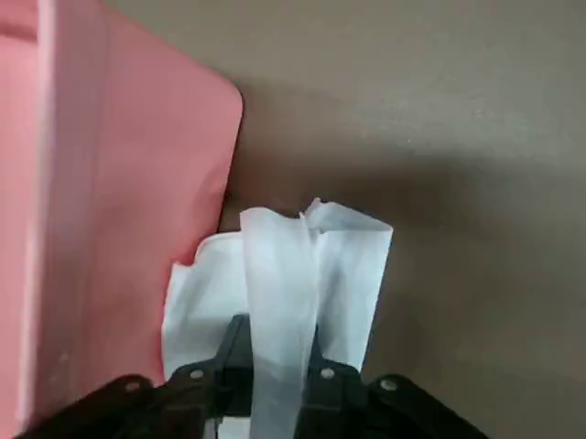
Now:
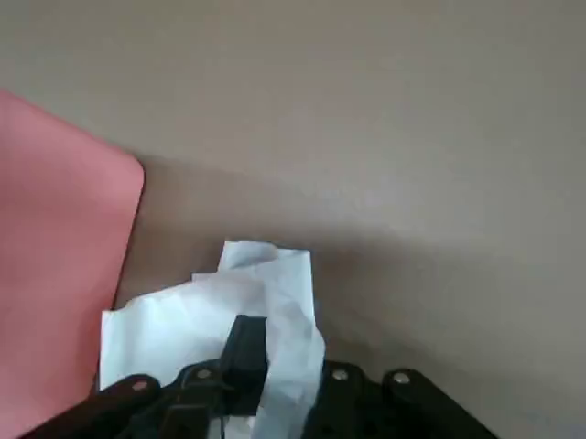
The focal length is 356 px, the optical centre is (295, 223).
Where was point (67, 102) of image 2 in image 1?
[149, 16]
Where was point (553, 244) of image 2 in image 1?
out of view
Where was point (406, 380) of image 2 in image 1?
on the gripper
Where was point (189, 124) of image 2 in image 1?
[285, 33]
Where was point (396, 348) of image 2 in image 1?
[531, 305]
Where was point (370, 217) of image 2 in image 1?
[513, 145]
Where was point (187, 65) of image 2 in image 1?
out of view
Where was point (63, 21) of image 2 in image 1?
out of view
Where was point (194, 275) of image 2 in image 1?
[294, 212]
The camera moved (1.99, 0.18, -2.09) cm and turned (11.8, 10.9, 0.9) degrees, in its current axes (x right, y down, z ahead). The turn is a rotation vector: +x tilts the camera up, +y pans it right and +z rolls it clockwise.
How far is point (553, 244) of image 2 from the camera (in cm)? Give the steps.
Same point in image 1: out of view, so can't triangulate
Depth by eye ≈ 16.2 cm
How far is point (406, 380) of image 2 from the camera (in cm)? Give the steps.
Same point in image 1: it moves with the camera, so can't triangulate
Depth by eye ≈ 10.1 cm
